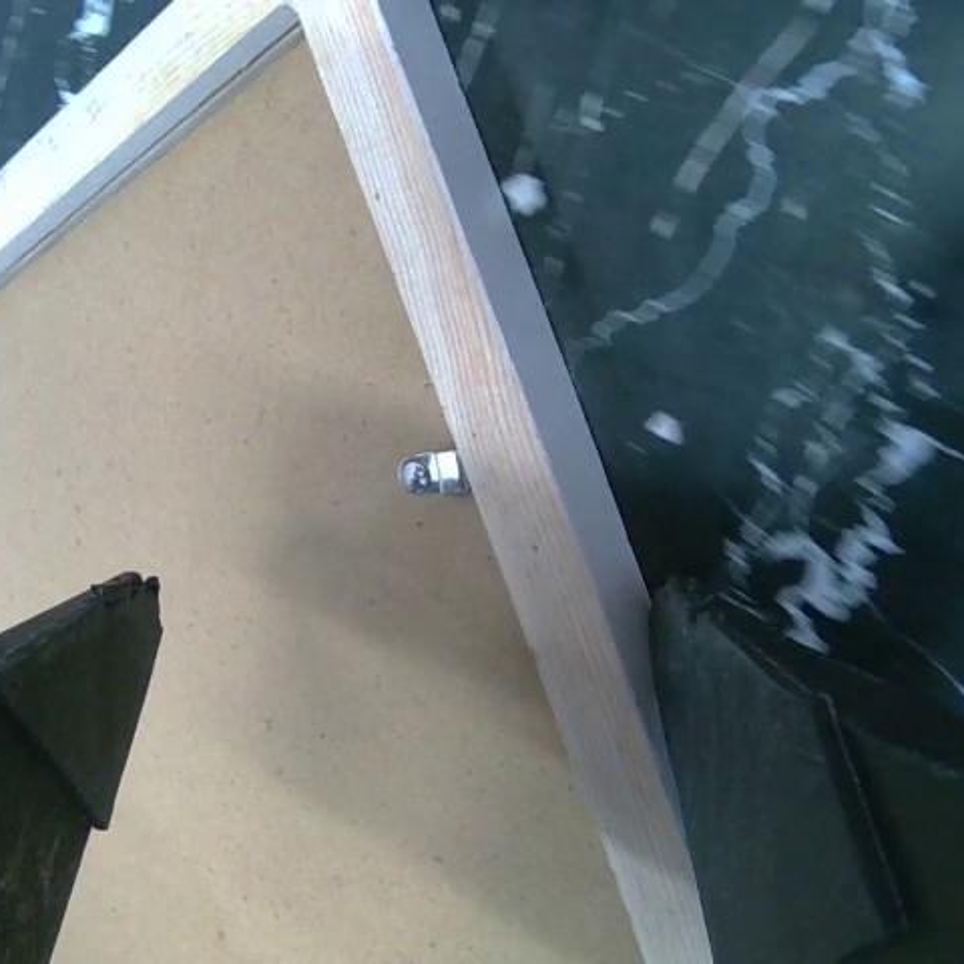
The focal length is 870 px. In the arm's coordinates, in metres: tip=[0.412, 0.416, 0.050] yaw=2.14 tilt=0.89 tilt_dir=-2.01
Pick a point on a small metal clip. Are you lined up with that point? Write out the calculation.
Small metal clip: at (430, 472)
Where the gripper would land if it went straight down: (457, 569)
Offset right in the image ≈ -0.004 m
Offset up in the image ≈ 0.018 m
Image right, in the arm's axes = (cos(yaw), sin(yaw)) = (cos(2.14), sin(2.14)) = (-0.539, 0.842)
Image up, in the arm's axes = (-sin(yaw), cos(yaw)) = (-0.842, -0.539)
Move = offset right · image right + offset up · image up = -0.004 · (-0.539, 0.842) + 0.018 · (-0.842, -0.539) = (-0.013, -0.013) m
Target = tip + move = (0.412, 0.416) + (-0.013, -0.013) = (0.399, 0.403) m
Length of the move = √((-0.013)² + (-0.013)²) = 0.018 m
Lined up (within 0.02 m)? 0.018 < 0.02, so yes
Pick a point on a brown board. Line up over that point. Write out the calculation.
Brown board: at (165, 412)
Where the gripper would land if it went straight down: (457, 569)
Offset right in the image ≈ -0.075 m
Offset up in the image ≈ 0.027 m
Image right, in the arm's axes = (cos(yaw), sin(yaw)) = (cos(2.14), sin(2.14)) = (-0.539, 0.842)
Image up, in the arm's axes = (-sin(yaw), cos(yaw)) = (-0.842, -0.539)
Move = offset right · image right + offset up · image up = -0.075 · (-0.539, 0.842) + 0.027 · (-0.842, -0.539) = (0.018, -0.078) m
Target = tip + move = (0.412, 0.416) + (0.018, -0.078) = (0.430, 0.338) m
Length of the move = √(0.018² + (-0.078)²) = 0.080 m
Lined up before the move (within 0.02 m)? 0.080 ≥ 0.02, so no
